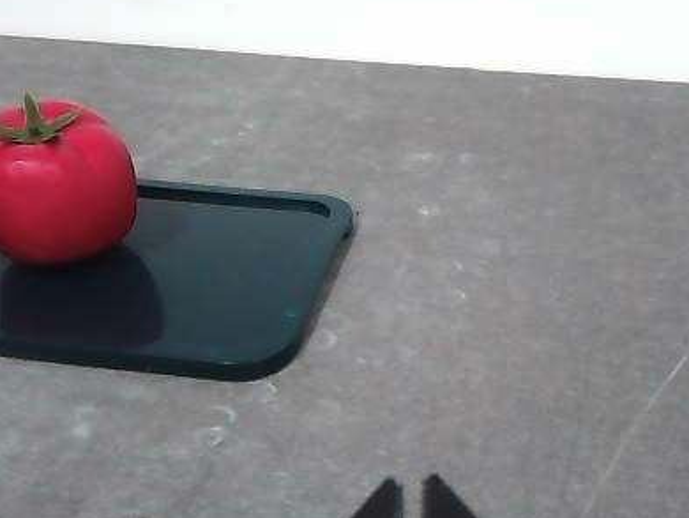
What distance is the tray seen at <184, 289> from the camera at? 0.38m.
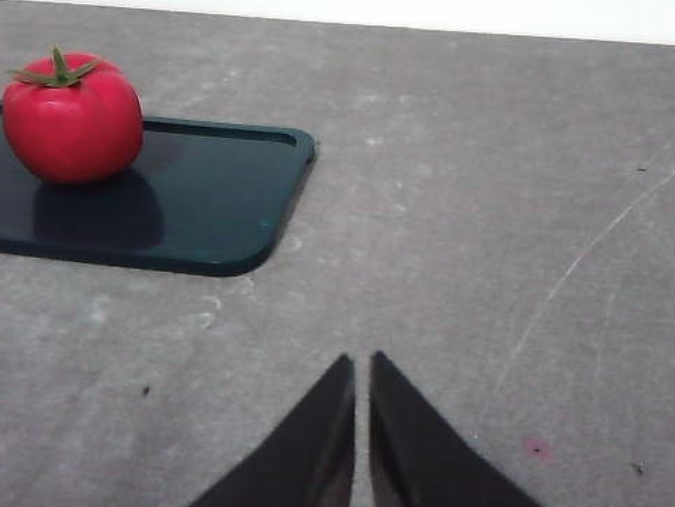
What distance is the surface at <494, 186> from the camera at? 0.41m.
